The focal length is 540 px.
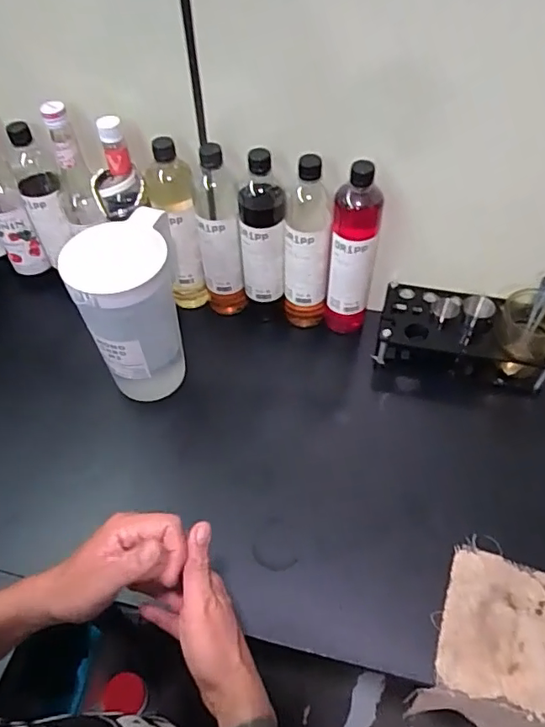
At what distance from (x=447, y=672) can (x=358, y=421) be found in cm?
32.0

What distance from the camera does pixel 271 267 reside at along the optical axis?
78.9cm

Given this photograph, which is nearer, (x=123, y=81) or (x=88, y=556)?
(x=88, y=556)

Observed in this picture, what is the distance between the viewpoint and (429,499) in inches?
27.33

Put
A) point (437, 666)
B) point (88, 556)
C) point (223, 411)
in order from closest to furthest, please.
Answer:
point (88, 556) → point (437, 666) → point (223, 411)

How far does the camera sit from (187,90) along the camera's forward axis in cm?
77.1

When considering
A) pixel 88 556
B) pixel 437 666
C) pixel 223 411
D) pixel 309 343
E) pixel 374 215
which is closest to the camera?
pixel 88 556

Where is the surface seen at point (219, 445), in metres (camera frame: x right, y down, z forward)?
(-0.073, 0.112, 0.734)

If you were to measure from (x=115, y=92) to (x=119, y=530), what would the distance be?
0.684 m

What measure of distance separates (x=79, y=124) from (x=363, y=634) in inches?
27.80

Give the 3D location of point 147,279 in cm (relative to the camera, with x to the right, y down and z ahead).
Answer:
(-13.9, -9.3, 59.9)

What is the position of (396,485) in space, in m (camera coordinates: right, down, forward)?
(0.163, 0.160, 0.707)

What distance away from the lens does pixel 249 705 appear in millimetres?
399

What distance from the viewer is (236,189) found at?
0.765 m

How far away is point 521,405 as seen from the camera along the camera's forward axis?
788 millimetres

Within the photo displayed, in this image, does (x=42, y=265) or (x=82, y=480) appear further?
(x=42, y=265)

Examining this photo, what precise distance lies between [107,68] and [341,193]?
15.82 inches

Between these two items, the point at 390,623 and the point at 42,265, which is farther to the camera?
the point at 42,265

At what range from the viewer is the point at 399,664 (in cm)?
57.5

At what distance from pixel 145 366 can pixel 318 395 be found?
0.831 feet

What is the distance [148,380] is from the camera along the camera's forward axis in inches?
29.22

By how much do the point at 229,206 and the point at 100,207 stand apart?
0.183 metres

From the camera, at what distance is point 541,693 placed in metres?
0.556
